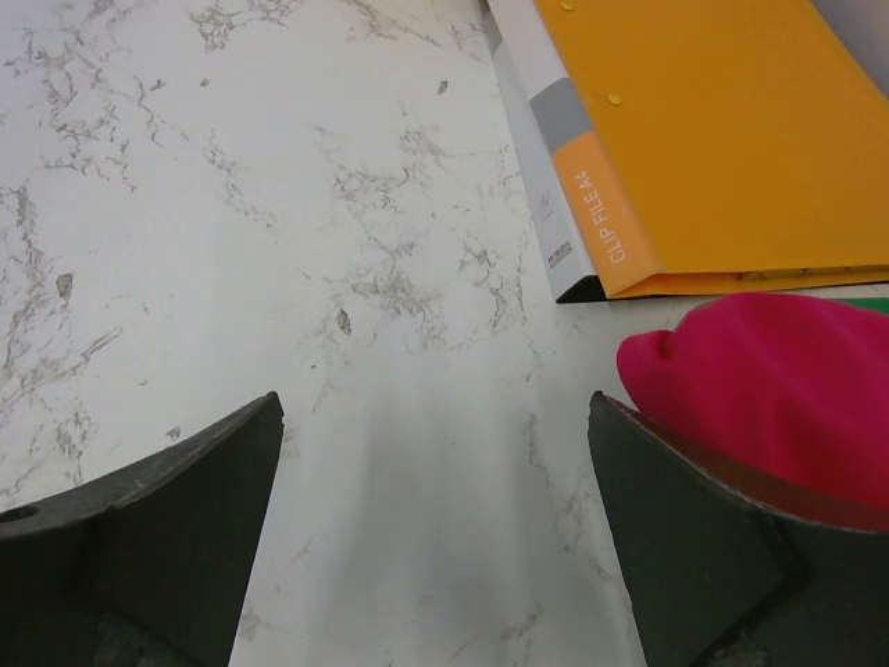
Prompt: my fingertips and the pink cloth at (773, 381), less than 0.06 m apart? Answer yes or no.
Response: no

